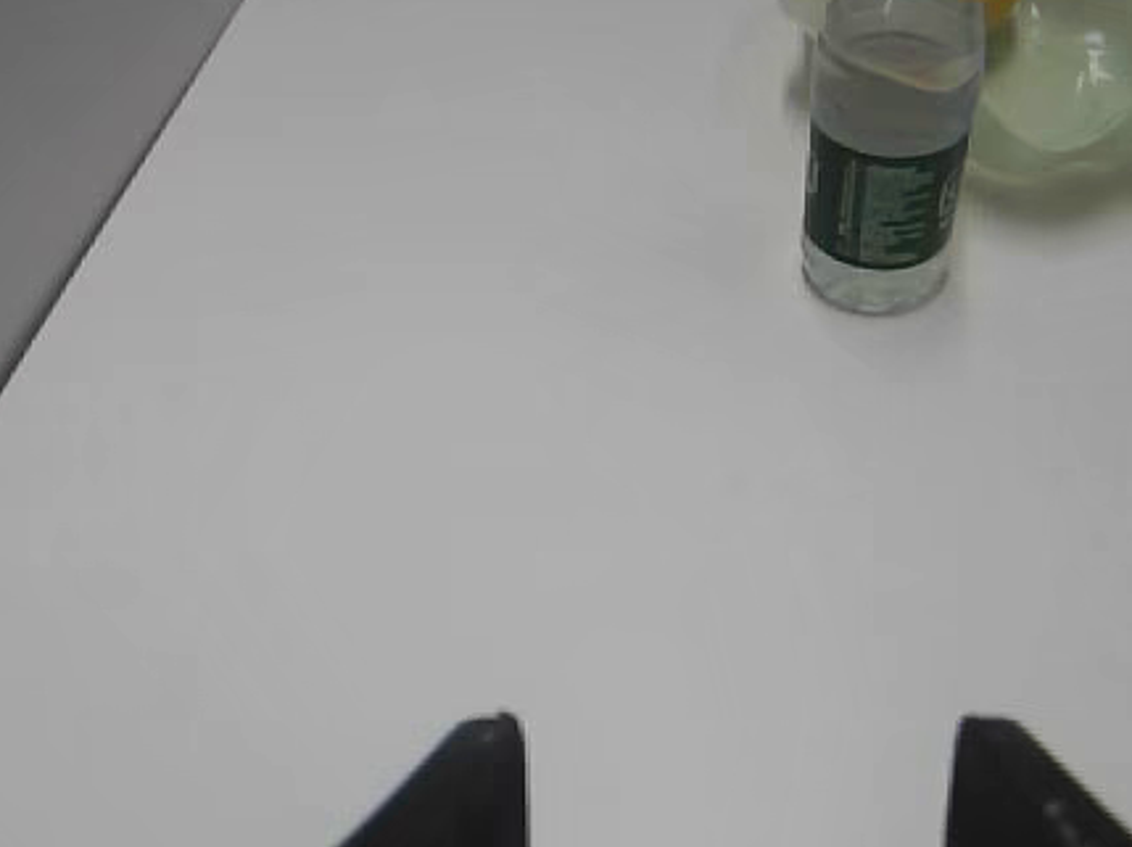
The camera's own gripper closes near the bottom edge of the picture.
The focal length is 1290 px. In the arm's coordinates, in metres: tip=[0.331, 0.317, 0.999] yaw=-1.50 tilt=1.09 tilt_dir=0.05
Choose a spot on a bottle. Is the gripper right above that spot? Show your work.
Bottle: at (901, 46)
Spot straight below the gripper: below the picture
Gap right in the picture ≈ 0.065 m
Gap up in the picture ≈ 0.338 m
Picture right, in the arm's axes = (cos(yaw), sin(yaw)) = (cos(-1.50), sin(-1.50)) = (0.071, -0.997)
Picture up, in the arm's axes = (-sin(yaw), cos(yaw)) = (0.997, 0.071)
Move = gap right × picture right + gap up × picture up = 0.065 × (0.071, -0.997) + 0.338 × (0.997, 0.071) = (0.342, -0.041) m
Target = tip + move = (0.331, 0.317) + (0.342, -0.041) = (0.673, 0.276) m
Length of the move = √(0.342² + (-0.041)²) = 0.344 m
Lined up (within 0.02 m)? 0.344 ≥ 0.02, so no
